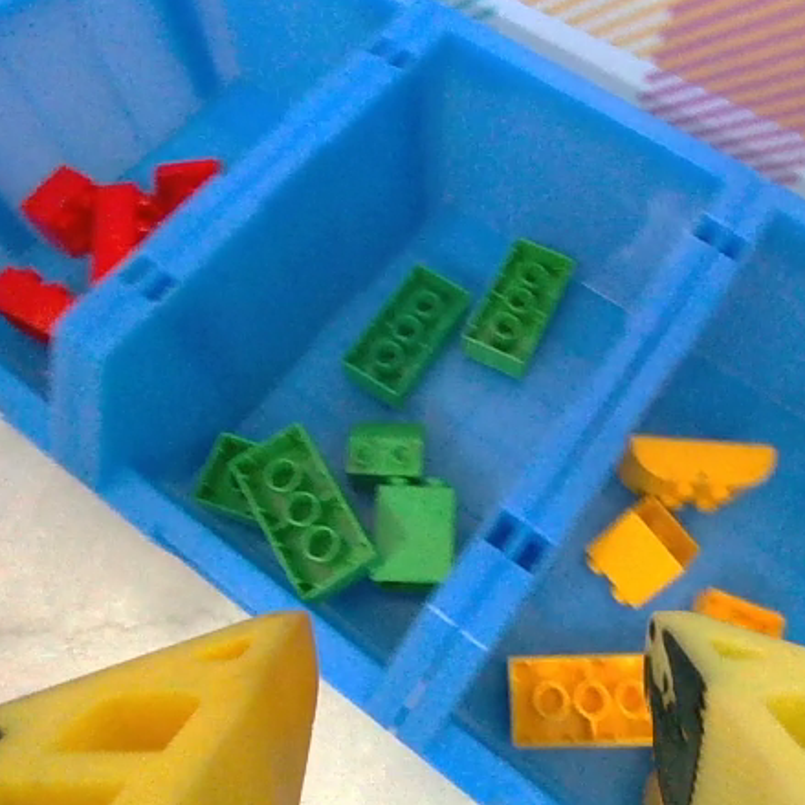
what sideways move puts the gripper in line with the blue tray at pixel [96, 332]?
Left 4.9 in
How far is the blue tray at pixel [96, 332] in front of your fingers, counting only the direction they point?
About 5.9 in
